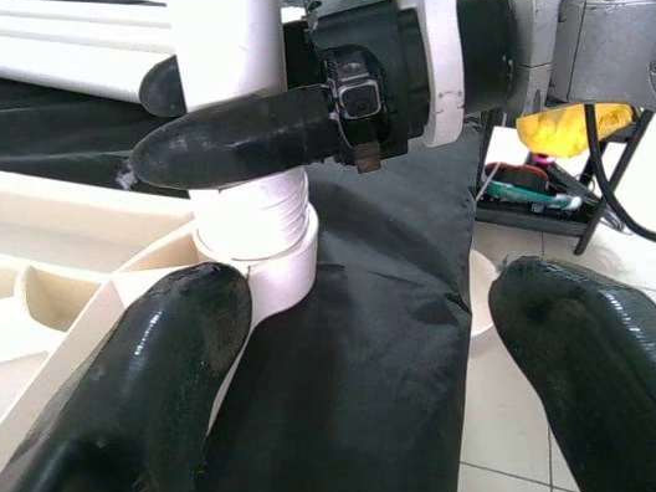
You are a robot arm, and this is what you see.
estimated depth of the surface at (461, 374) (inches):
9
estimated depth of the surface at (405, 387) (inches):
9
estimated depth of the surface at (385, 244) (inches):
12
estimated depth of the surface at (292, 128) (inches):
6
